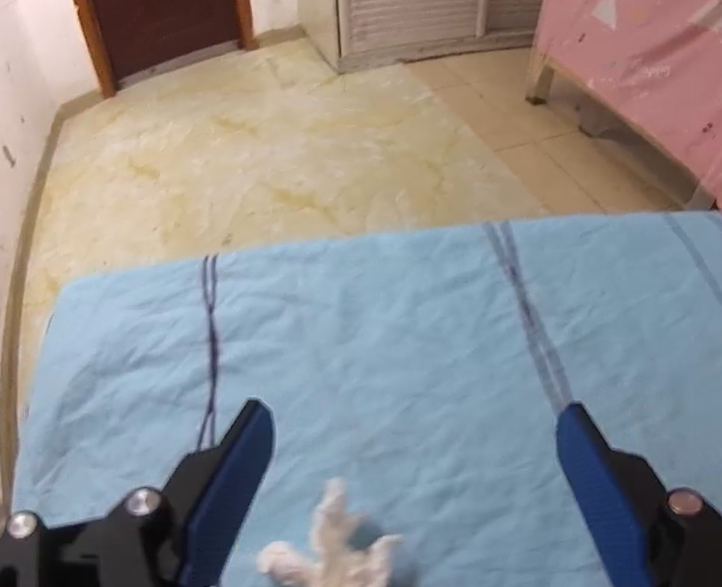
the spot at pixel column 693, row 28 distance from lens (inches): 38
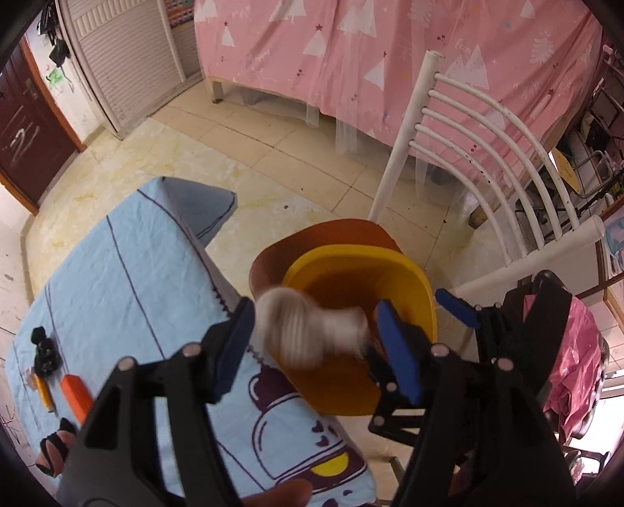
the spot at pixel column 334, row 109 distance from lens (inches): 40
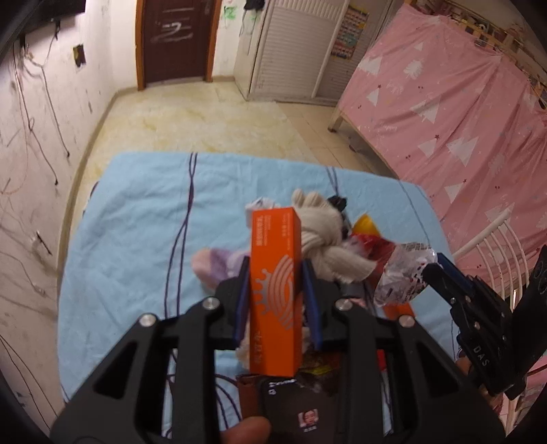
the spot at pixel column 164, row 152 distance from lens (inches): 11
